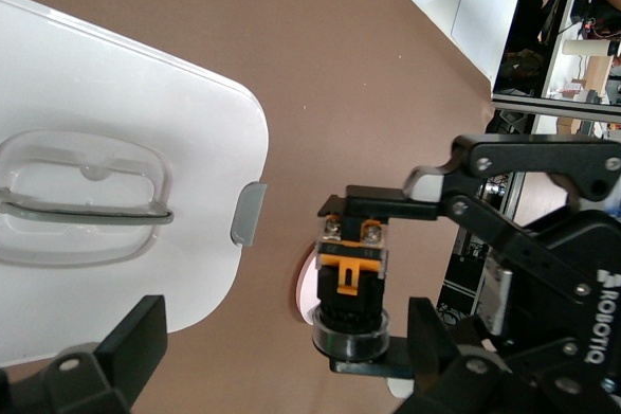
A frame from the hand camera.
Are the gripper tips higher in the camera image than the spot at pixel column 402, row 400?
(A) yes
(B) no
A
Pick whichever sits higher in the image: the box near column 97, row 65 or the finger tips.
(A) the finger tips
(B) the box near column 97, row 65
B
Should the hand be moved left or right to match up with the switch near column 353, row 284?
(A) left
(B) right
B
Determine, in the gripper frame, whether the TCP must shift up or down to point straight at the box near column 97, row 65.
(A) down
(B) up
B
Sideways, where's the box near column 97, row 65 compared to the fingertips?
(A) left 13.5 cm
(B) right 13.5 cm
A
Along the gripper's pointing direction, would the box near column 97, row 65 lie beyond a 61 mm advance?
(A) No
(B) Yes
B
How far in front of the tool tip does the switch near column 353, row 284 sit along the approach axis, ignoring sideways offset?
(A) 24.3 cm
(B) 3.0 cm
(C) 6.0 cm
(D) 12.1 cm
B
